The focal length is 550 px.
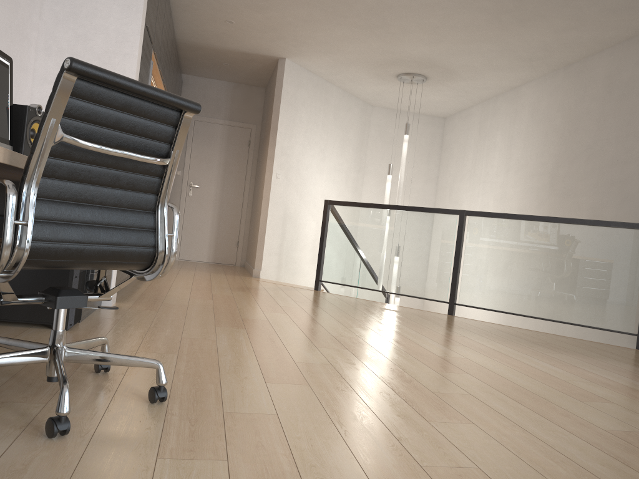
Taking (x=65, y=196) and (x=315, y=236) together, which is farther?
(x=315, y=236)

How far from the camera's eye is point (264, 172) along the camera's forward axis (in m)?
6.90

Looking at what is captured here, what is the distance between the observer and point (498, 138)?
7.12 metres

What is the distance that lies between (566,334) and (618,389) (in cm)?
270

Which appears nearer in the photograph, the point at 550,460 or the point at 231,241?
the point at 550,460

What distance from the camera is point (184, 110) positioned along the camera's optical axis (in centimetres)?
174

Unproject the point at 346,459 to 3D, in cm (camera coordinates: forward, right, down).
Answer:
(154, 8, 61)

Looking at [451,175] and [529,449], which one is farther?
[451,175]

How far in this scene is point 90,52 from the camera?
3498 mm

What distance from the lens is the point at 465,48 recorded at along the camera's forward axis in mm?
5731

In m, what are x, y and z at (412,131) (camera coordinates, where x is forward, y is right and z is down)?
(8.77, 1.48, -1.72)

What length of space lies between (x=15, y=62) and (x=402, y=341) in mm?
2815

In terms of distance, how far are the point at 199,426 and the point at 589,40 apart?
5.12 meters

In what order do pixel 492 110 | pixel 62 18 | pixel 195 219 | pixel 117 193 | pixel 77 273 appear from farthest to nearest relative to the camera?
pixel 195 219
pixel 492 110
pixel 62 18
pixel 77 273
pixel 117 193

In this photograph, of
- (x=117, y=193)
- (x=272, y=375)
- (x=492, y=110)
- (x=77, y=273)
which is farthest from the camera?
(x=492, y=110)

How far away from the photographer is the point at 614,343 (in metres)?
4.77

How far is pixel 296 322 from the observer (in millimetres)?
3768

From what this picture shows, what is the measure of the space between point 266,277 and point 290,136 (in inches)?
70.3

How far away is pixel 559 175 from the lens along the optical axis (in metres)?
5.80

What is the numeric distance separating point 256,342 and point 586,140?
13.6ft

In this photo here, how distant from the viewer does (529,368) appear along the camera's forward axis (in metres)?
3.11

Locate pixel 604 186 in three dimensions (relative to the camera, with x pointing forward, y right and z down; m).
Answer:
(5.12, 2.63, -0.49)

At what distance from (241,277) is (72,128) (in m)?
5.08
